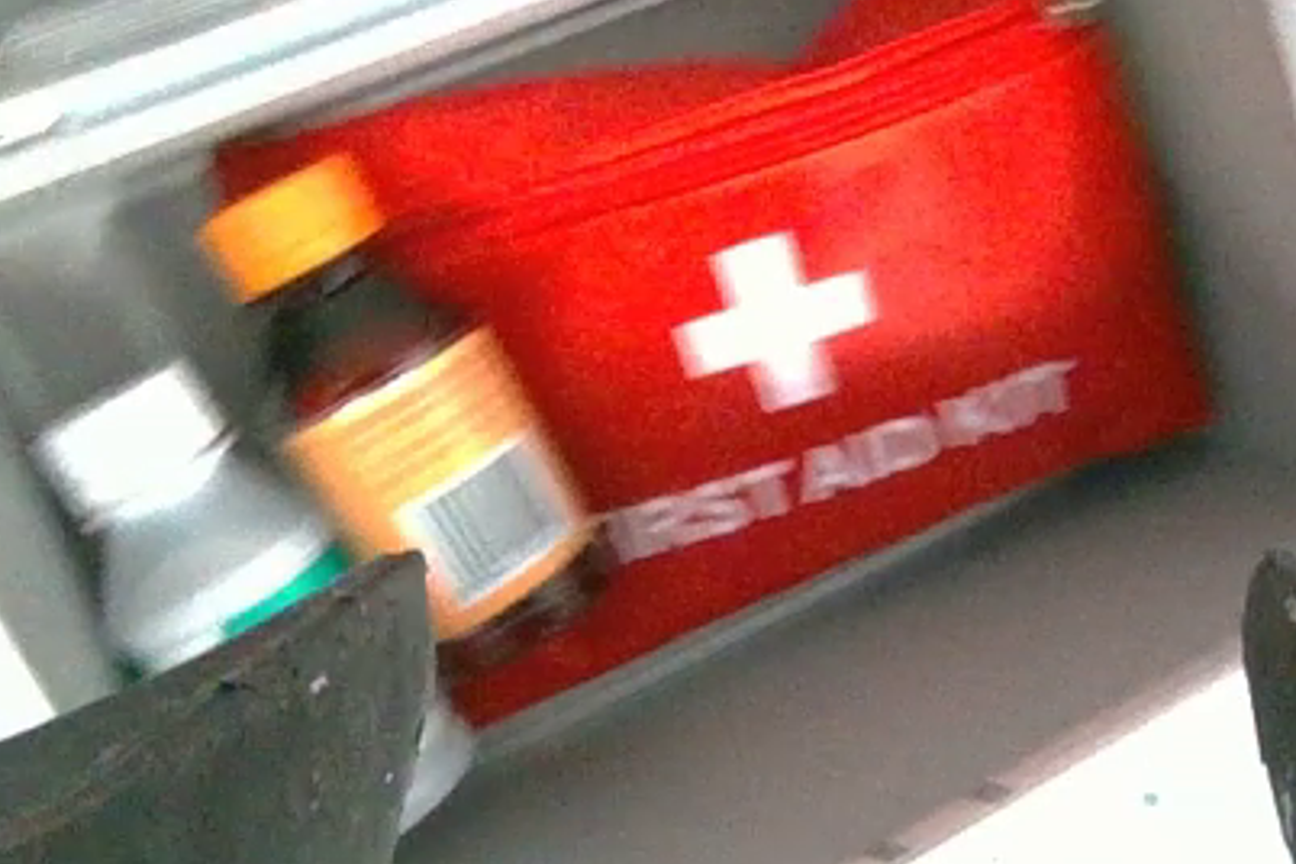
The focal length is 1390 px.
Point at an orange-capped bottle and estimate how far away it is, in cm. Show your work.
Location: (423, 456)
Edge pixels: (274, 182), (526, 643)
Size in the image = sqrt((526 - 274)**2 + (643 - 182)**2) = 525 px
True size ~ 9.8 cm
Distance from the camera = focal length * true size / size in the image = 1390 * 9.8 / 525 = 25.9 cm
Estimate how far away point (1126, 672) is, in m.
0.26
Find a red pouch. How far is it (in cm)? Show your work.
Location: (814, 269)
Edge pixels: (652, 68), (829, 566)
Size in the image = sqrt((829 - 652)**2 + (566 - 68)**2) = 529 px
True size ~ 11.7 cm
Distance from the camera = focal length * true size / size in the image = 1390 * 11.7 / 529 = 30.7 cm
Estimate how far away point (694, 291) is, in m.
0.28
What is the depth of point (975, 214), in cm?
28.9
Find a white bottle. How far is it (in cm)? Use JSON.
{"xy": [217, 549], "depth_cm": 25.8}
